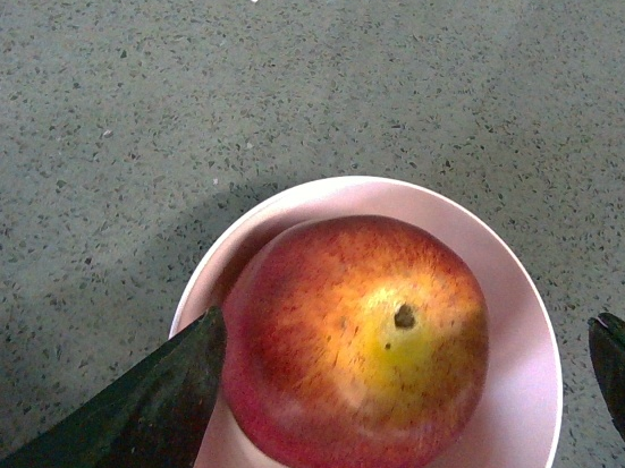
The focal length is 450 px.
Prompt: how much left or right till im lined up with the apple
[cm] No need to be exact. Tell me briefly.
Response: Probably 1 cm to the left.

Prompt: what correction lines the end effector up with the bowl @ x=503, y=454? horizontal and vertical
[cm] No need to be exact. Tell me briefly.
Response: I'd say 3 cm to the right and 6 cm down.

